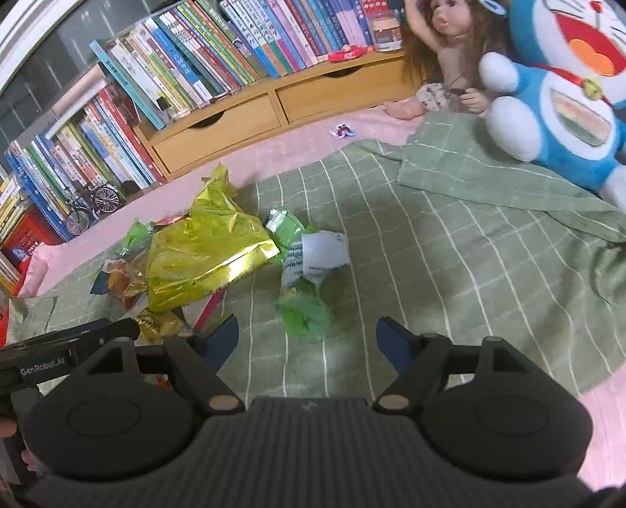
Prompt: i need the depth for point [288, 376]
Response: 195 mm

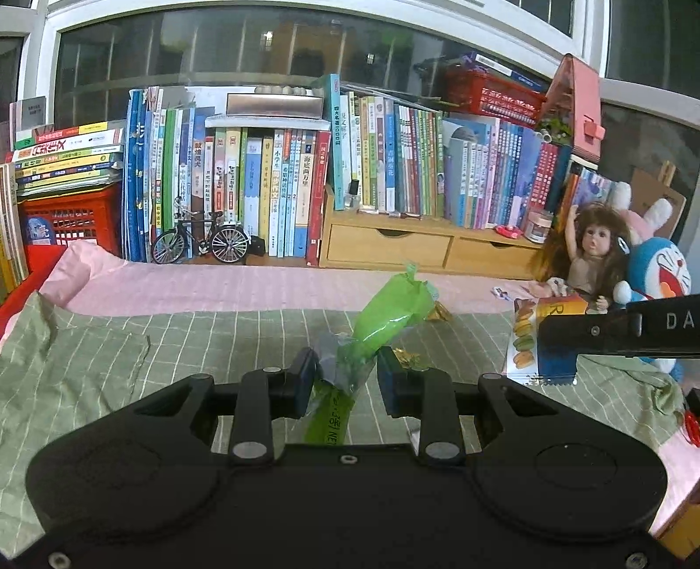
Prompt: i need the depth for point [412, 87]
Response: 698 mm

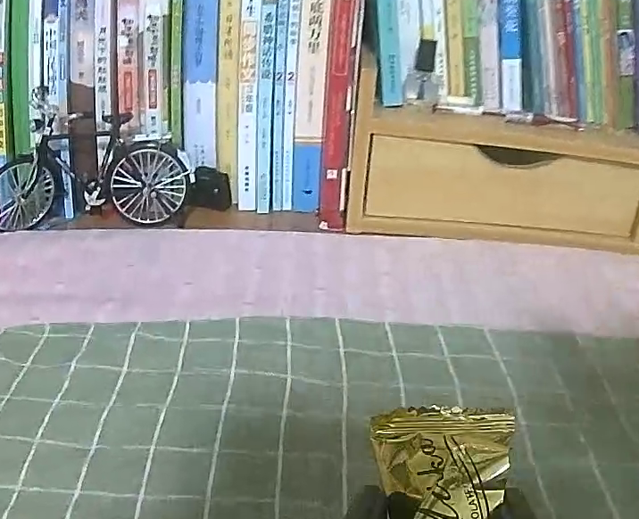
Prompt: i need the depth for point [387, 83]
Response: 520 mm

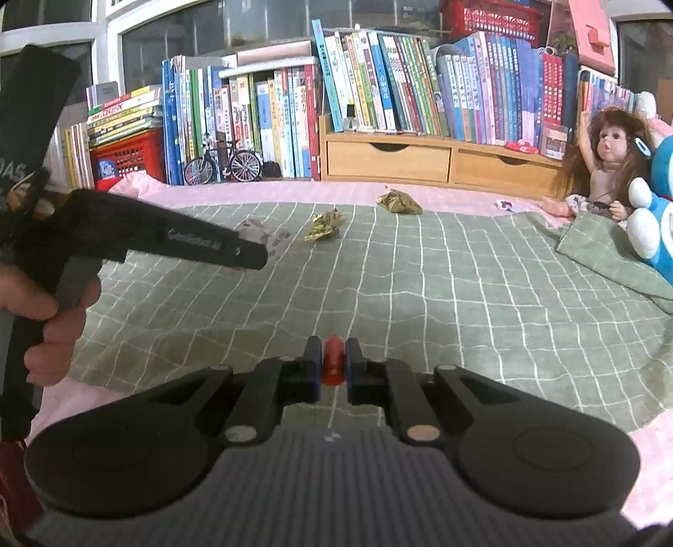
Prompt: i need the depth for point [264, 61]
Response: 520 mm

